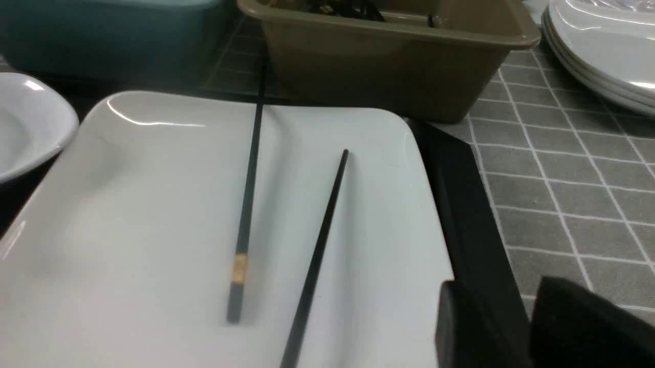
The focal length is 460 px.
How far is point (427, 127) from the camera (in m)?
0.35
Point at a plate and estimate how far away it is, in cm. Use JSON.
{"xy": [154, 204], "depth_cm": 28.8}
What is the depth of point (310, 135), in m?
0.35
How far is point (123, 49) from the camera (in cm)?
37.2
